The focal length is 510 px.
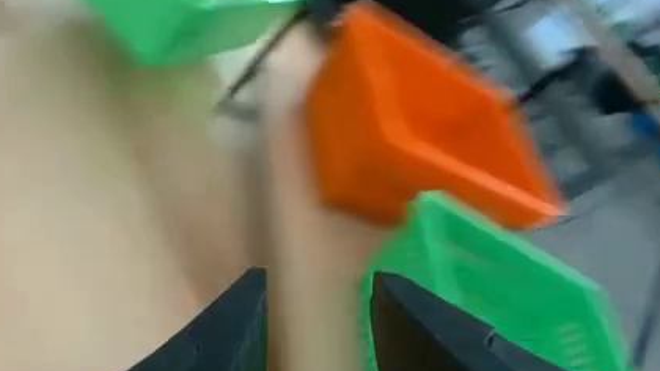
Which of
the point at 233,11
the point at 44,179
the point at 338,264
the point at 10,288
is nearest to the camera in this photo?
the point at 10,288

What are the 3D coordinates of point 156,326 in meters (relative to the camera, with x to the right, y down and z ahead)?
(-0.085, 0.069, 0.242)

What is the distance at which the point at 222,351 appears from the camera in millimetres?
68

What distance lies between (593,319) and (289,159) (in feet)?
0.657

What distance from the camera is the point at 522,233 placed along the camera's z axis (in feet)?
1.091

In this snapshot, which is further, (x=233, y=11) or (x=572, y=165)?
(x=572, y=165)

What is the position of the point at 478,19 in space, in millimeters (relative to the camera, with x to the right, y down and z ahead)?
(721, -813, 2620)

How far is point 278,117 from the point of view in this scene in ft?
1.080

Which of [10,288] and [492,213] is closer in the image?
[10,288]

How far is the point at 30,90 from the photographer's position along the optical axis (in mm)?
267

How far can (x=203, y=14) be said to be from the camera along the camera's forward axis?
29.0cm

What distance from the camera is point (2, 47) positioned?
27.0 centimetres

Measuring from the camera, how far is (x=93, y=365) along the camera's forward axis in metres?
0.212

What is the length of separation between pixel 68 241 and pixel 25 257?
2.1 centimetres

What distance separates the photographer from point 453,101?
38.1 cm

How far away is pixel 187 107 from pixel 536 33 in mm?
3089

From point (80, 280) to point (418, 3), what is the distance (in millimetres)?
2434

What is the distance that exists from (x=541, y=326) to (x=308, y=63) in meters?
0.256

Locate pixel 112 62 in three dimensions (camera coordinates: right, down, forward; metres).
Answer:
(-0.141, -0.080, 0.321)

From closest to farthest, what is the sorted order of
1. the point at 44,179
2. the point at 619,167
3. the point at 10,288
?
the point at 10,288 → the point at 44,179 → the point at 619,167

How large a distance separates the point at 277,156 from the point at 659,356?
10.840 ft

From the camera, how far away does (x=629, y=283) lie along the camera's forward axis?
322.2 centimetres
